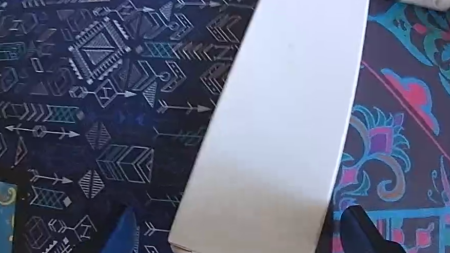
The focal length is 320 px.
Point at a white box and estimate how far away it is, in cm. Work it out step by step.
Position in the image: (284, 105)
Endpoints: (223, 89), (347, 130)
Size in pixels = √((347 - 223)² + (130 - 89)²) = 131 px
Real size ≈ 4.9 cm
Distance = focal length · real size / size in pixels = 320 · 4.9 / 131 = 12.0 cm
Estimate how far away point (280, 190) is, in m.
0.106
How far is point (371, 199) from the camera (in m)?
0.123
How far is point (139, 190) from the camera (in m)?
0.119
